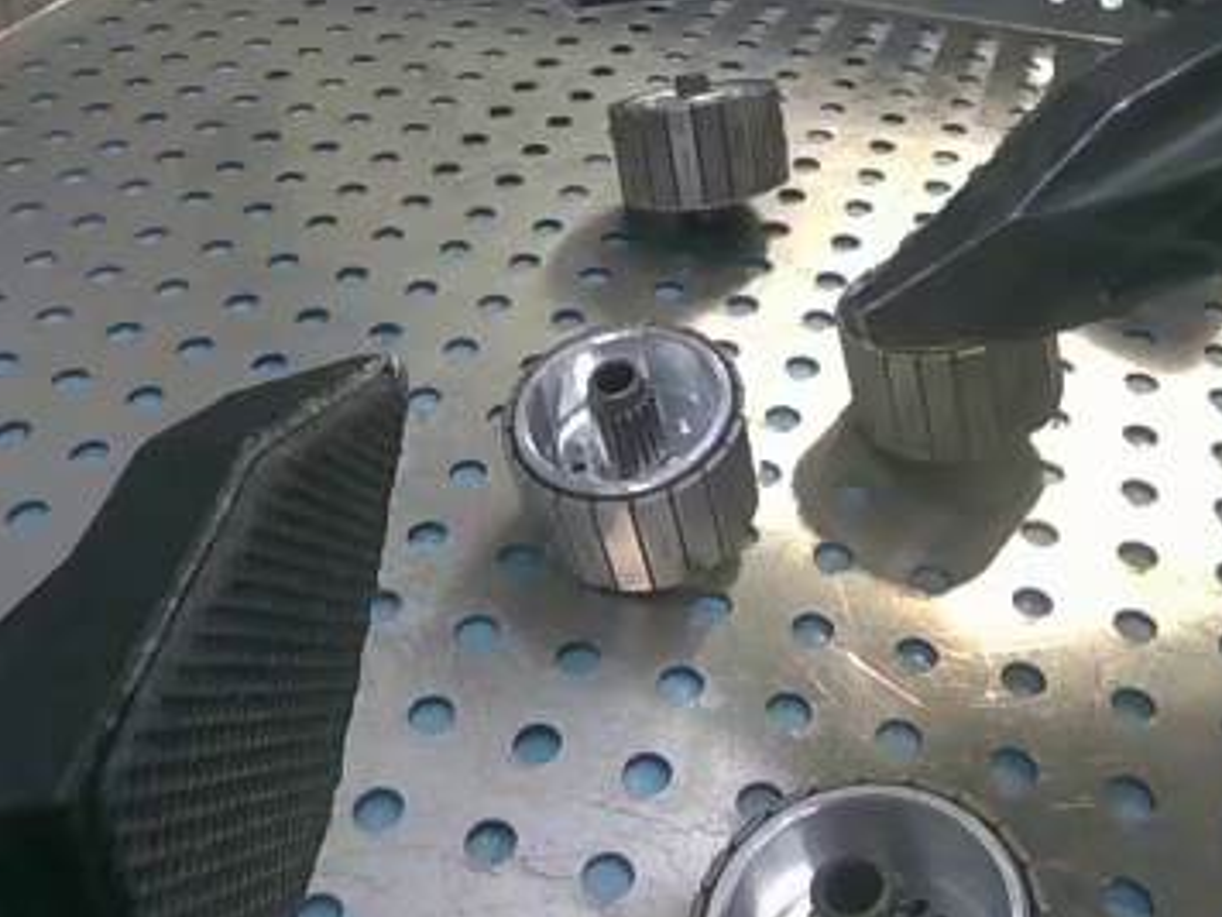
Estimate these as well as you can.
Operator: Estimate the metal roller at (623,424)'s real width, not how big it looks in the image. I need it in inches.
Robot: 1.2 inches wide.
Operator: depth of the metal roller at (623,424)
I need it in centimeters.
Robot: The depth is 18.8 centimeters.
